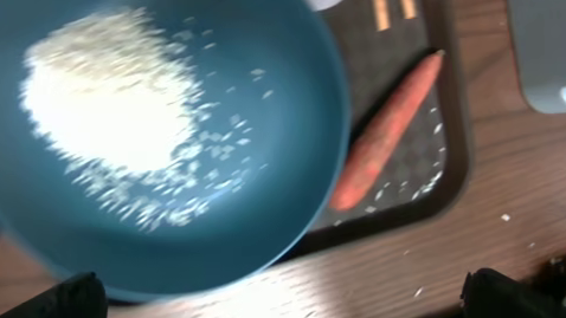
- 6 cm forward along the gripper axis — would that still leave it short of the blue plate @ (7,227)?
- Yes
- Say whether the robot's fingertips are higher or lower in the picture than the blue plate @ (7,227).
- In the picture, the robot's fingertips appear lower than the blue plate @ (7,227).
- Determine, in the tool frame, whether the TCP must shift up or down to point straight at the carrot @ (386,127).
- The gripper should go down.
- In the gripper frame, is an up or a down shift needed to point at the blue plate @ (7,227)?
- Shift down.
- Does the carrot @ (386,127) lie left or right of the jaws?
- right
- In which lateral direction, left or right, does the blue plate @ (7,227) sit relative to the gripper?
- Left, judging by the image.
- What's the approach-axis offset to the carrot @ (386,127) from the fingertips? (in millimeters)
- 169 mm from the fingertips.
